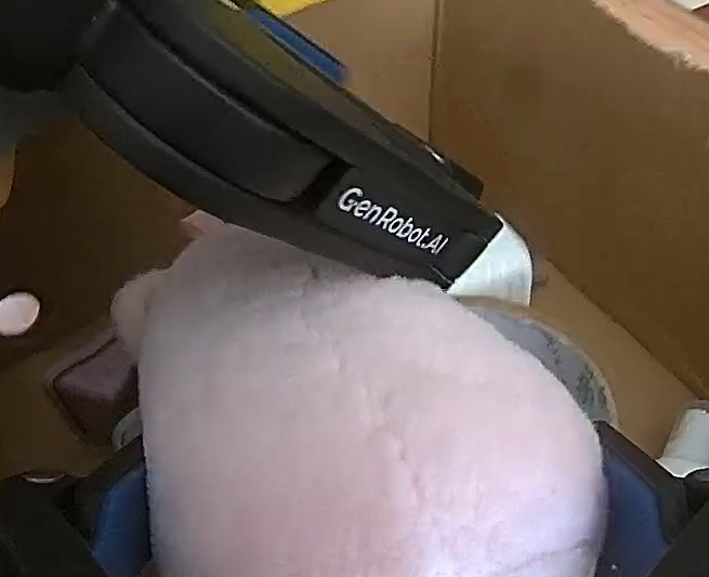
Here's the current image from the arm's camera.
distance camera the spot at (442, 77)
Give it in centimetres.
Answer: 29.9 cm
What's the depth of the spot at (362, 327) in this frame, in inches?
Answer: 4.4 in
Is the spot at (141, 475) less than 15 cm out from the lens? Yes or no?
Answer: yes
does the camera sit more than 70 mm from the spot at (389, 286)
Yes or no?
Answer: yes
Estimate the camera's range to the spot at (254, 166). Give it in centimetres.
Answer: 10.3 cm
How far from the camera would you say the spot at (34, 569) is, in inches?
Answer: 2.8 in
